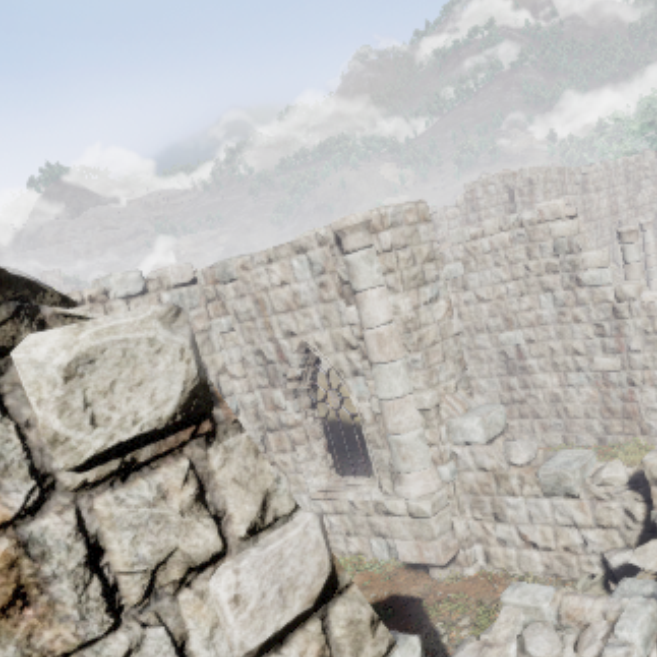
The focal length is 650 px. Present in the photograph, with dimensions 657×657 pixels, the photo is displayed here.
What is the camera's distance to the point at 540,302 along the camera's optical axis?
639 inches

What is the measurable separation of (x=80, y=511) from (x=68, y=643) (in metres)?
0.42

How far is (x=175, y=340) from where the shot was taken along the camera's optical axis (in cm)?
249

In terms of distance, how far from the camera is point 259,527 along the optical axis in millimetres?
2682

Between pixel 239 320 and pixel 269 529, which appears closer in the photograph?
pixel 269 529

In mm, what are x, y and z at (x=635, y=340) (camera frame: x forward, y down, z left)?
(14614, 279, -7214)

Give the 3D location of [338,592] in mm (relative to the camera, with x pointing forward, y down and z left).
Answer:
(2942, 1248, -46)

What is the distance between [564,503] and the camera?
9611 millimetres

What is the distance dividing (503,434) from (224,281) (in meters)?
6.48

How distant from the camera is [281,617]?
8.60 ft

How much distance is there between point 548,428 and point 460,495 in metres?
6.84

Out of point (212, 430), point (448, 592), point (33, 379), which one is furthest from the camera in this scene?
point (448, 592)

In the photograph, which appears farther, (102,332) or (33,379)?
(102,332)

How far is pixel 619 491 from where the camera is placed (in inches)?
356

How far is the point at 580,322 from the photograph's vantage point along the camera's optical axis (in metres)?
15.5

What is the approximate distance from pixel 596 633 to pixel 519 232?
12.7 m

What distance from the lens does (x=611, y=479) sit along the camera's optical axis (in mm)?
9114

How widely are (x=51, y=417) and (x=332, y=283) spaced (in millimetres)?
9837

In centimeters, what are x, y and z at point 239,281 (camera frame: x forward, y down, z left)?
(1361, -85, 172)

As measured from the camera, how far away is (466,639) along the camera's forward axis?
29.1ft

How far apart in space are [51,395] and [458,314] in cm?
1661

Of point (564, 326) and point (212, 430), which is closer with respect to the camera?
point (212, 430)

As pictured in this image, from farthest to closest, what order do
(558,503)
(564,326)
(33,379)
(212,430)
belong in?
(564,326)
(558,503)
(212,430)
(33,379)
